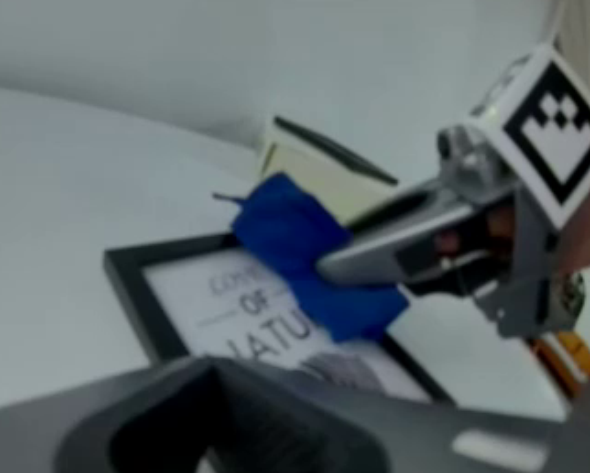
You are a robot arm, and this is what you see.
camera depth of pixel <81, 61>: 13.3 inches
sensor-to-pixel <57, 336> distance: 3.5 inches
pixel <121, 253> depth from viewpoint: 5.2 inches
